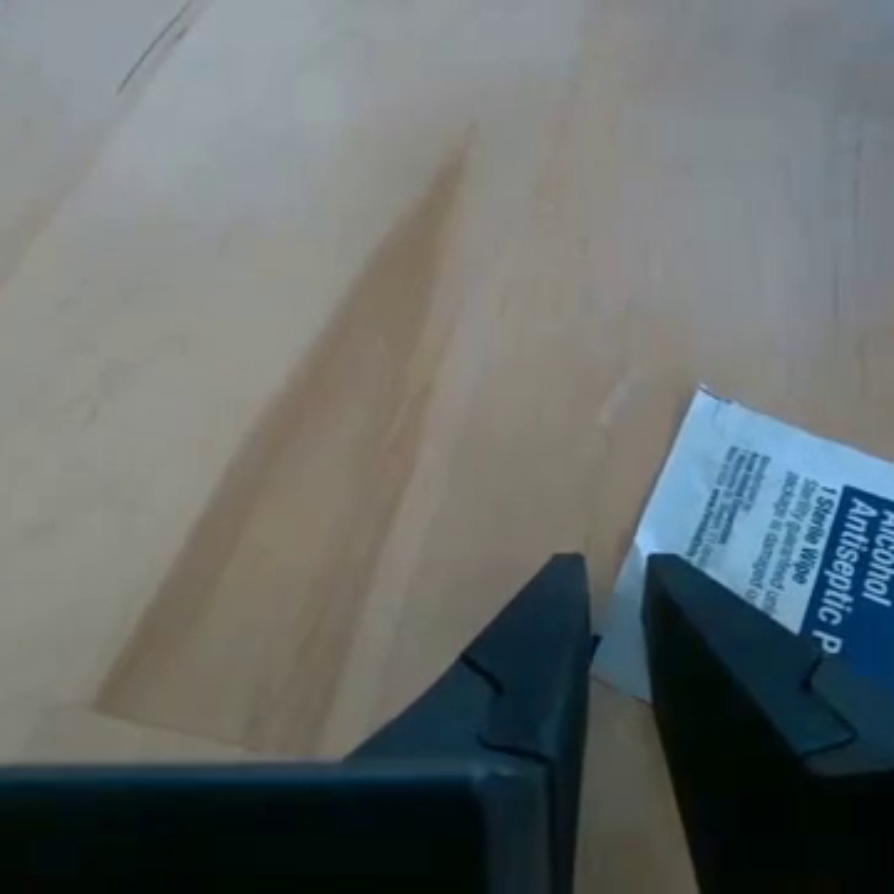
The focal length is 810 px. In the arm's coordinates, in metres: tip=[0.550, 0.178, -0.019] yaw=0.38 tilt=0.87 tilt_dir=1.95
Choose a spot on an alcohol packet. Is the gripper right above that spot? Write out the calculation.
Alcohol packet: pixel (830, 559)
Spot straight below the gripper: (628, 588)
Gap right in the image ≈ 0.025 m
Gap up in the image ≈ 0.000 m
Image right, in the arm's axes = (cos(yaw), sin(yaw)) = (cos(0.38), sin(0.38)) = (0.929, 0.371)
Image up, in the arm's axes = (-sin(yaw), cos(yaw)) = (-0.371, 0.929)
Move = gap right * image right + gap up * image up = 0.025 * (0.929, 0.371) + 0.000 * (-0.371, 0.929) = (0.023, 0.009) m
Target = tip + move = (0.550, 0.178) + (0.023, 0.009) = (0.573, 0.187) m
Distance to move = sqrt(0.023^2 + 0.009^2) = 0.025 m
Lined up (within 0.02 m)? 0.025 >= 0.02, so no
